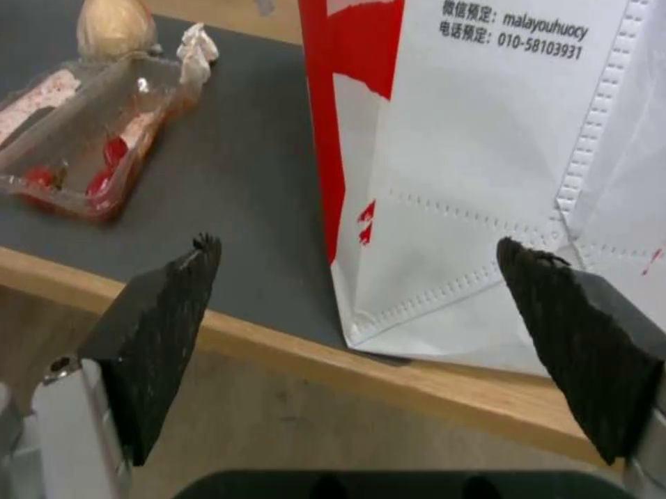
### Depth estimate for the surface at (126,181), please.
Estimated at 28.8 centimetres.

### depth from camera for the surface at (42,46)
About 45.2 centimetres.

### How far off is the surface at (638,328) from whoever took this picture?
Somewhere near 7.7 centimetres.

### Find the distance between the surface at (543,146) and the surface at (638,328).
approx 9.7 centimetres

### Compare the depth of the surface at (543,146) and the surface at (161,225); which is closer to the camera?
The surface at (543,146) sits closer.

### What's the z-distance of the surface at (431,161) from the camera?
It's 16.9 centimetres away.

